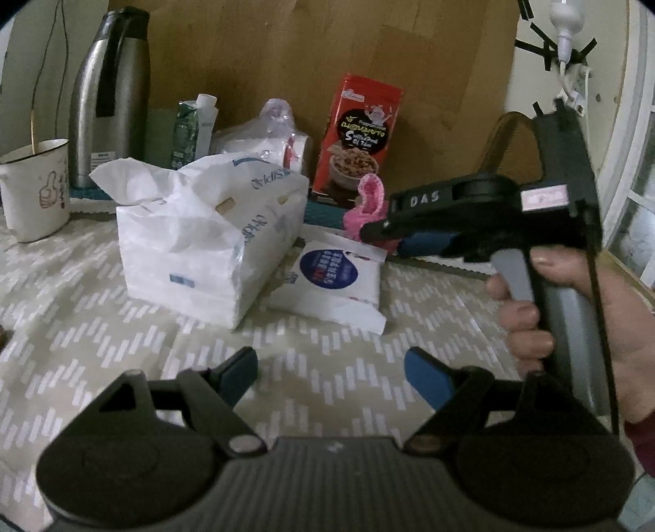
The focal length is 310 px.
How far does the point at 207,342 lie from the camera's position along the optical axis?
0.517ft

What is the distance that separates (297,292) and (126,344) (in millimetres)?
113

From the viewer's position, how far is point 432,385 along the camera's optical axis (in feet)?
0.375

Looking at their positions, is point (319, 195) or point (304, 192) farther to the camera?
point (319, 195)

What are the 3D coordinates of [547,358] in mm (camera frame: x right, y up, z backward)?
(115, -42, -132)

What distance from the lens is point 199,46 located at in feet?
1.141

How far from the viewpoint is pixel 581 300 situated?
4.58 inches

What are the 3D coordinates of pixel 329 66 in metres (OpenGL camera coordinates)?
(-0.010, 0.344, -0.404)

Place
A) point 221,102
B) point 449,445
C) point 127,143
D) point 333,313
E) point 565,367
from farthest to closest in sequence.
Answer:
point 221,102, point 127,143, point 333,313, point 565,367, point 449,445

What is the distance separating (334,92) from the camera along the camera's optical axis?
428 mm

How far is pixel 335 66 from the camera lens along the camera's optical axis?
40.5 centimetres

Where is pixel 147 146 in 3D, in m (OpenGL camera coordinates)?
(-0.278, 0.197, -0.356)

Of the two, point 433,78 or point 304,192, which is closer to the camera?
point 304,192

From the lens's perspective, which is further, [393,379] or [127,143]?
[127,143]

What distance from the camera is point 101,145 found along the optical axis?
0.917 feet

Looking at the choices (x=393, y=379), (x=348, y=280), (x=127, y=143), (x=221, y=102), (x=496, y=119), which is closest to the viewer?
(x=393, y=379)

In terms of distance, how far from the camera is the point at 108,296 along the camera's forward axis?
15.9 cm

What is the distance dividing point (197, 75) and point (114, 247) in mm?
356

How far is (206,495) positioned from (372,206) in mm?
263

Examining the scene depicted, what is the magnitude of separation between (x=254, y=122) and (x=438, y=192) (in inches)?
14.33

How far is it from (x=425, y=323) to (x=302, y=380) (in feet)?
0.372

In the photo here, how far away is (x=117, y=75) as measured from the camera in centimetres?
24.4

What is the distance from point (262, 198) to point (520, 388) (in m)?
0.197
